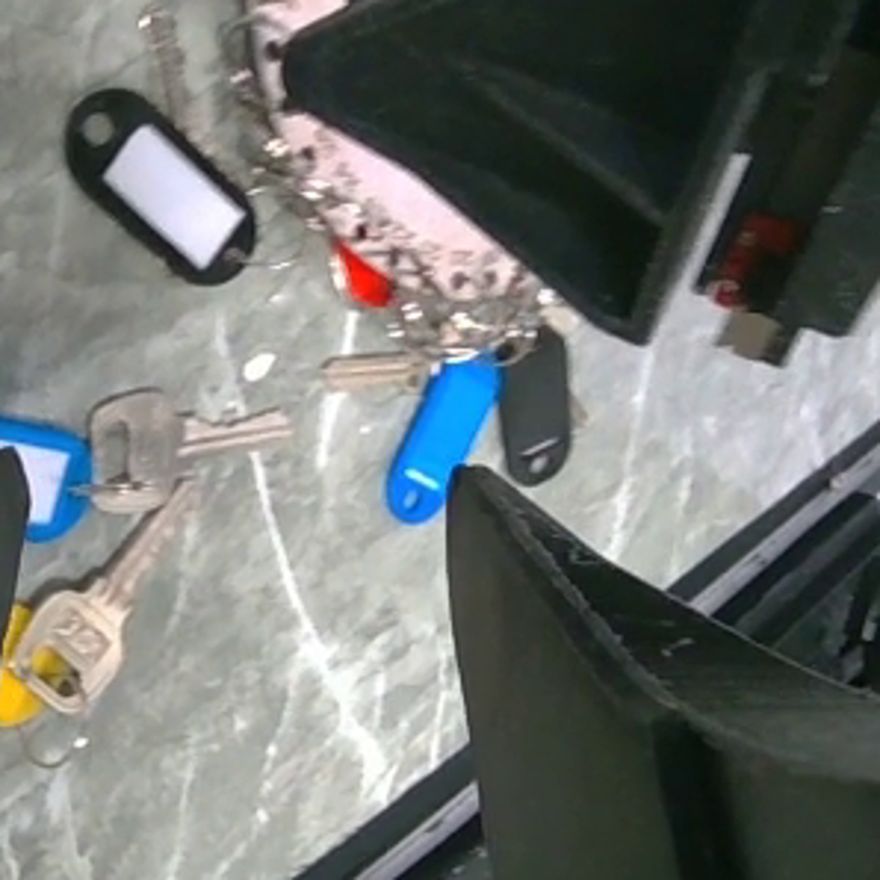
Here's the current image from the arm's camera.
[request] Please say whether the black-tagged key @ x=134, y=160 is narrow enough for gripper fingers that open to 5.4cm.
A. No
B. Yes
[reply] B. Yes
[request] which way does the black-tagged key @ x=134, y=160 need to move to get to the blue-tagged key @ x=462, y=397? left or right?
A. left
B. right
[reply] B. right
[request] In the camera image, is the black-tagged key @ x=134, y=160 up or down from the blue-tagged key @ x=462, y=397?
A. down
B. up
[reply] B. up
